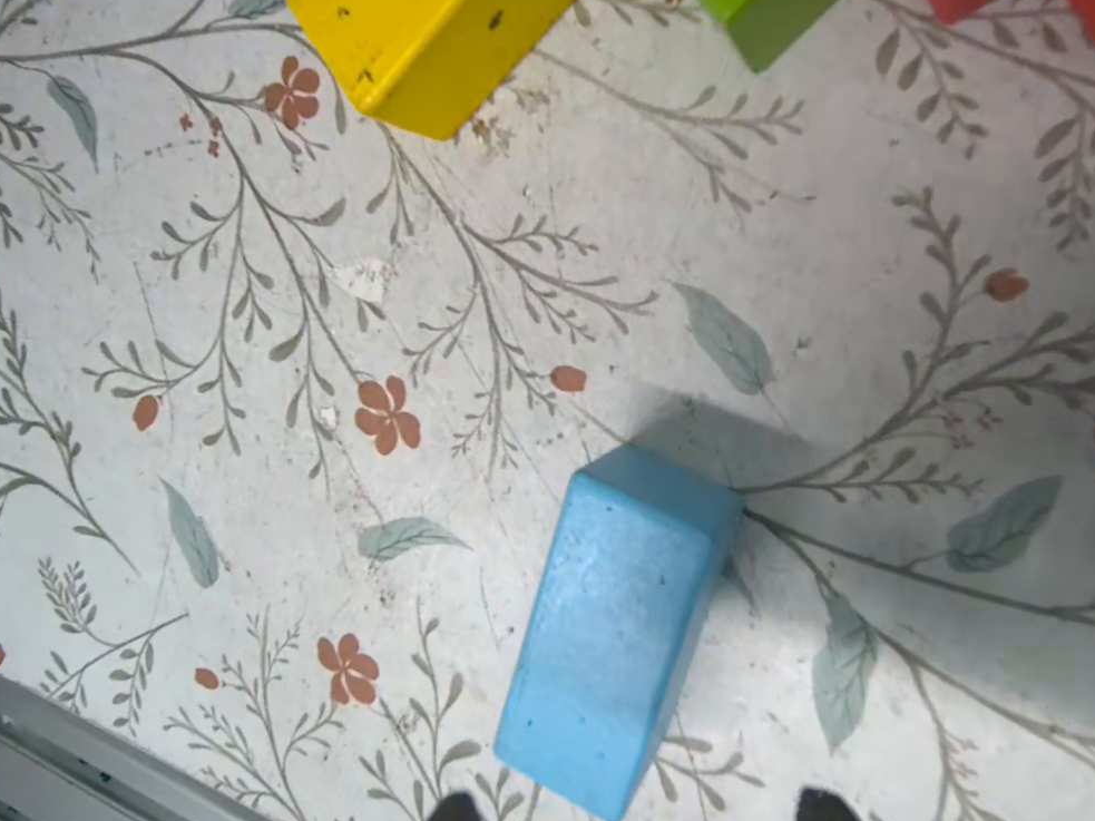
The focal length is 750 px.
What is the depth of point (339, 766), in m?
0.195
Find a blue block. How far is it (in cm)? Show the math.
Location: (649, 523)
Edge pixels: (535, 604), (689, 658)
Size in the image = √((689 - 535)² + (658 - 604)²) = 163 px
Physical size ≈ 3.0 cm
Depth = focal length · physical size / size in the image = 750 · 3.0 / 163 = 13.8 cm
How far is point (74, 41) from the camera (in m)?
0.196
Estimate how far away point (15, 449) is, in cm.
22.1
